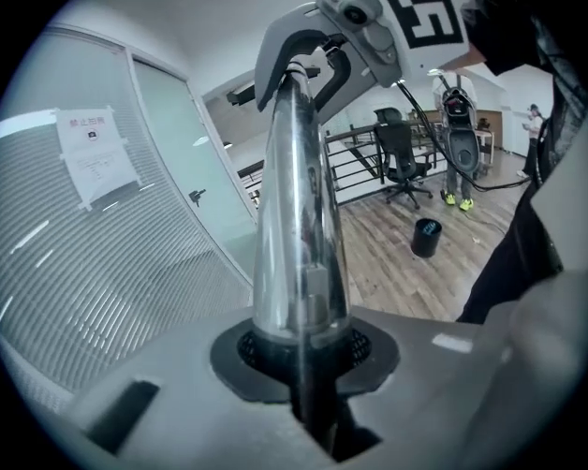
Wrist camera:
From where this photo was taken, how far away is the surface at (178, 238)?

About 62.7 centimetres from the camera.

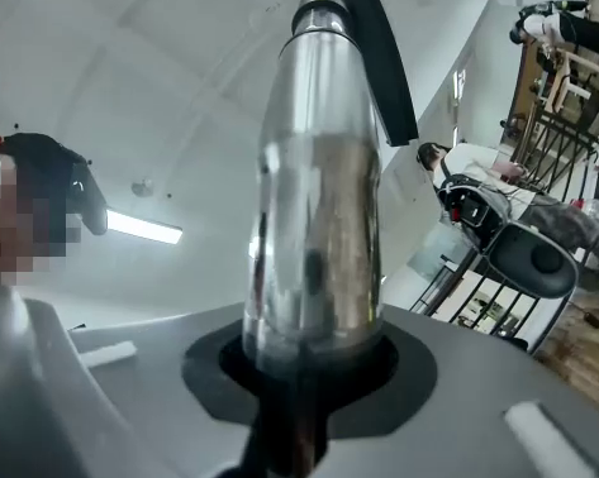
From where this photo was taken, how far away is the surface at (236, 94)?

About 186.0 centimetres from the camera.

